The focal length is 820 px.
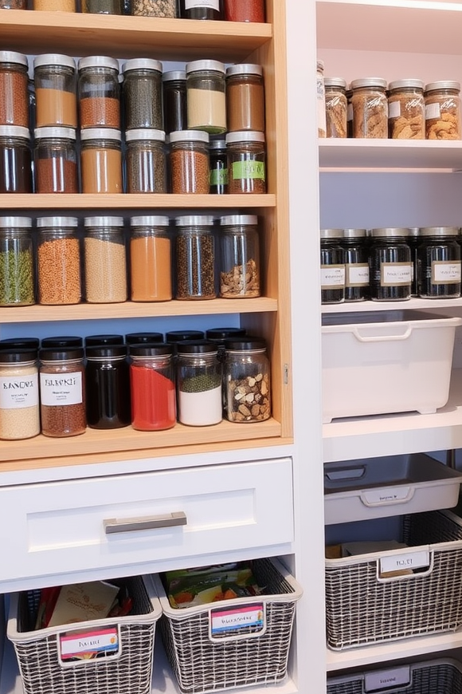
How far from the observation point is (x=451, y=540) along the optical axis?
190 cm

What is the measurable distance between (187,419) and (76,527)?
0.28 metres

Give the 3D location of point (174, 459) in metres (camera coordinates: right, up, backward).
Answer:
(-0.10, -0.21, -1.52)

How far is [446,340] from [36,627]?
1056 mm

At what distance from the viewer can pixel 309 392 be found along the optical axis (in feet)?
5.22

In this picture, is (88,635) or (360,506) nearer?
(88,635)

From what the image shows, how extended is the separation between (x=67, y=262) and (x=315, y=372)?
507mm

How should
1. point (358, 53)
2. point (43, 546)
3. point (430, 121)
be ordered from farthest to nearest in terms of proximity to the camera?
point (358, 53) > point (430, 121) > point (43, 546)

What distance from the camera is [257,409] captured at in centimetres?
161

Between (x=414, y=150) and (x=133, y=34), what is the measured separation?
0.65m

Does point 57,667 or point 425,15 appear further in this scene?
point 425,15

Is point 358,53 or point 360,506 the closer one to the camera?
point 360,506

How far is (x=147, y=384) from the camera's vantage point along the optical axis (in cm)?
154

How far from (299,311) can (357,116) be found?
0.50m

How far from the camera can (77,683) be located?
151 cm

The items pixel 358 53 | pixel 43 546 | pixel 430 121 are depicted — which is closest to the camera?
pixel 43 546

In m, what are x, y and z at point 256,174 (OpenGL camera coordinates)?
(0.05, 0.33, -1.57)

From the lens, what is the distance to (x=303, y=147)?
155 centimetres

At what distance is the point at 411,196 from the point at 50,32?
3.65 ft

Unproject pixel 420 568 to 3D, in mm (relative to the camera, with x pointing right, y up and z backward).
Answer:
(423, -492, -1802)

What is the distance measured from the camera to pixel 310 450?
1.60m

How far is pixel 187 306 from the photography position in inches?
59.8

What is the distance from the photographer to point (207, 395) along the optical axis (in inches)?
62.1
